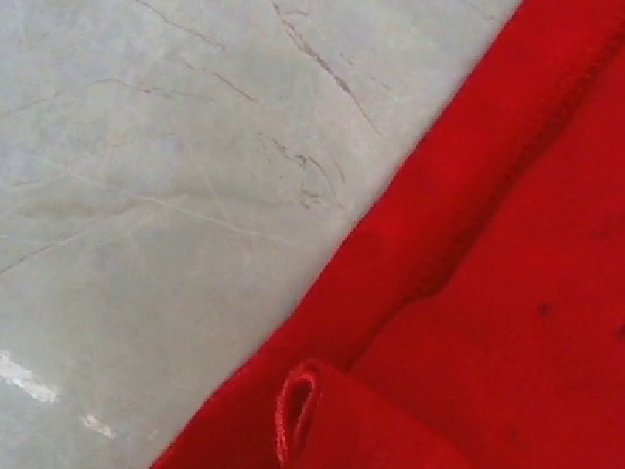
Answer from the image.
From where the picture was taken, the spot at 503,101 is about 4 in away.
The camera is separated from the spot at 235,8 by 4 in.
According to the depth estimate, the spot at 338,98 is 4 in from the camera.
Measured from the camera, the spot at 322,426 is 4 in away.
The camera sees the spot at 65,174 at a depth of 4 in.
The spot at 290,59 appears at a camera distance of 4 in.
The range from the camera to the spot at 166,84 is 4 in.
